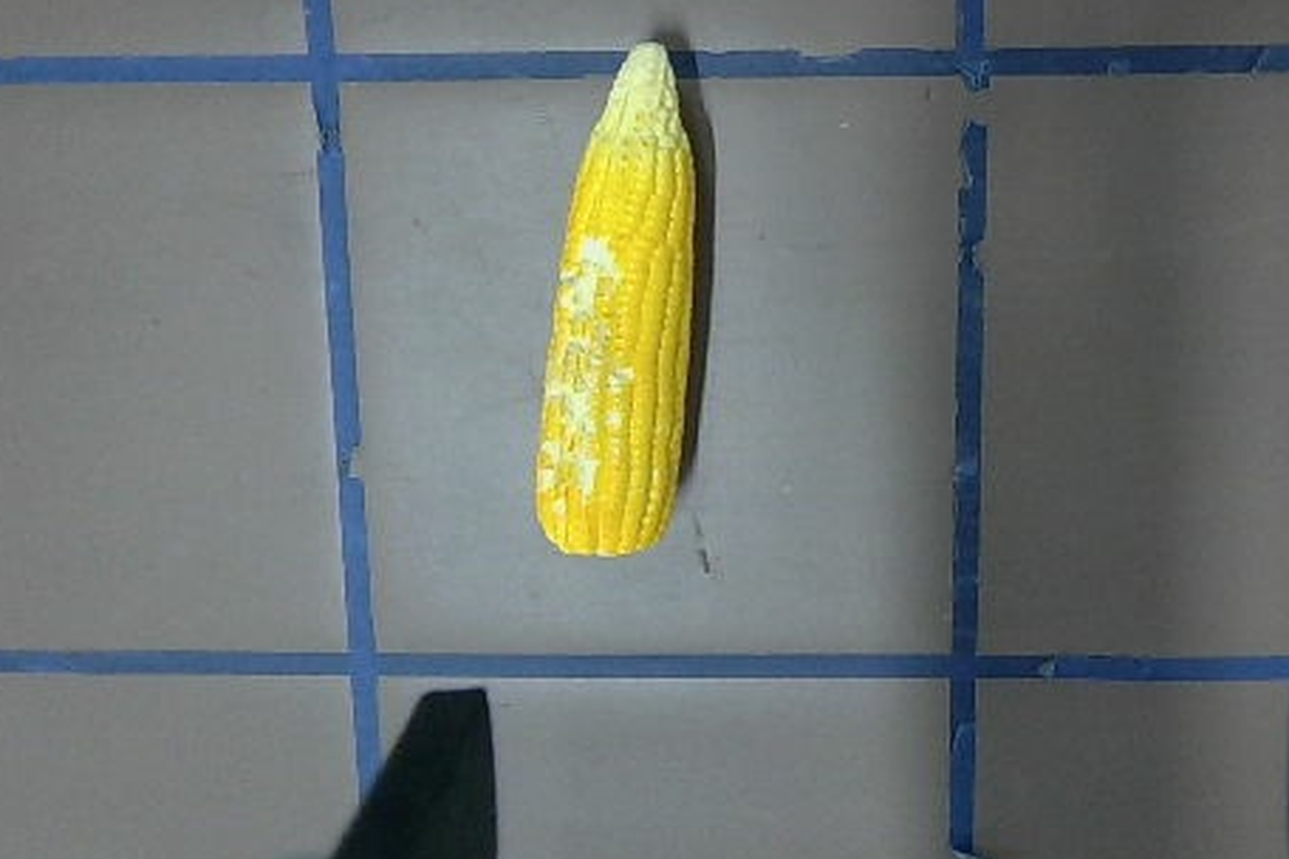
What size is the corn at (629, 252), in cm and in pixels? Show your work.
True size: about 18.6 cm
Endpoints: (599, 552), (650, 43)
Apparent size = sqrt((650 - 599)^2 + (552 - 43)^2) = 512 px
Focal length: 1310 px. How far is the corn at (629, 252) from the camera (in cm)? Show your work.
Depth = focal length * true size / apparent size = 1310 * 18.6 / 512 = 47.6 cm
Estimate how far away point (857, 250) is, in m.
0.488
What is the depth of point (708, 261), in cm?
49.0
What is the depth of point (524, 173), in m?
0.486
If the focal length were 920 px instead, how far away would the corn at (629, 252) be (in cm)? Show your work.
Depth = focal length * true size / apparent size = 920 * 18.6 / 512 = 33.4 cm
